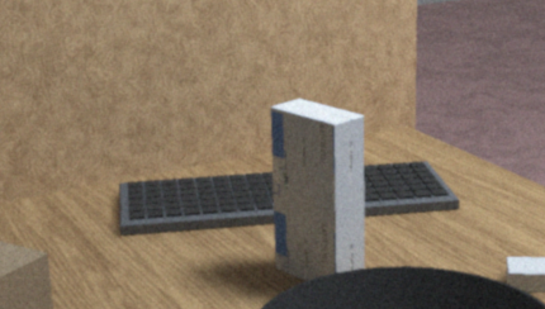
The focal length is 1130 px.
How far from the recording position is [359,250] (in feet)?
3.366

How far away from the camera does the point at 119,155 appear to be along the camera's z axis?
4.340ft

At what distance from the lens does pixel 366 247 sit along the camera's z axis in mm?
1117

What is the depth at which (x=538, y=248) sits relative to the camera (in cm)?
110.1

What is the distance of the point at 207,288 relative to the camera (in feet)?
3.410

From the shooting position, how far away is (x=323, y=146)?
3.230 ft

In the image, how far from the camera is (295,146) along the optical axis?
101.2 cm

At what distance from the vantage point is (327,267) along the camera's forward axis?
101.8cm

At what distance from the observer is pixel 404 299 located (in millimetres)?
953
